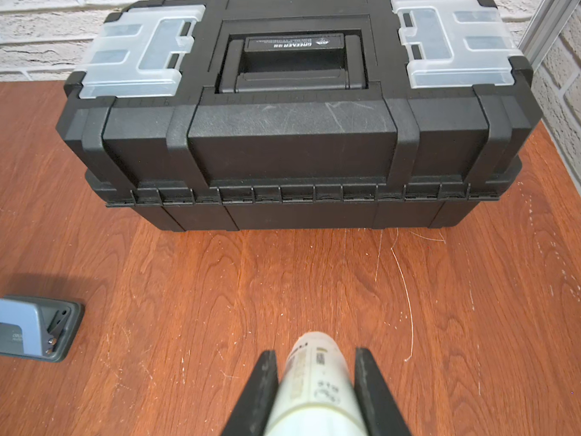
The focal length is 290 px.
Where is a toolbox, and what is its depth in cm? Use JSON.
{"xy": [334, 109], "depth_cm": 22.3}
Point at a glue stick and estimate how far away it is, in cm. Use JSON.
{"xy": [314, 431], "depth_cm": 5.2}
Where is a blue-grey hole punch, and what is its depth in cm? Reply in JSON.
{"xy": [28, 327], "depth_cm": 28.2}
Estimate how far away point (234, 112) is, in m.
0.226
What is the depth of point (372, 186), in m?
0.265
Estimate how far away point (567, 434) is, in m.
0.262
